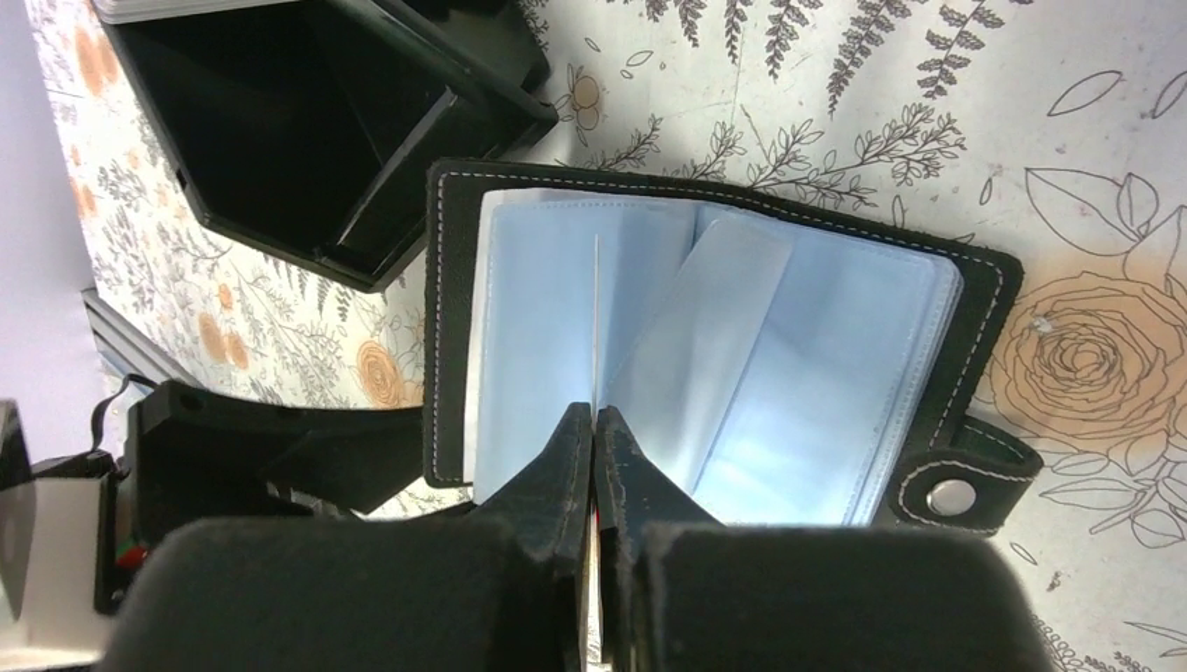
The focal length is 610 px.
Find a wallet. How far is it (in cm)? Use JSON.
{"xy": [777, 325], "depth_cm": 16.8}
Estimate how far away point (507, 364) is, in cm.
18.0
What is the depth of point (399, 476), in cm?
26.0
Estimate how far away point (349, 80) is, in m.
0.258
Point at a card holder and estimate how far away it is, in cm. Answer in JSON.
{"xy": [953, 448], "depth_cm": 14.7}
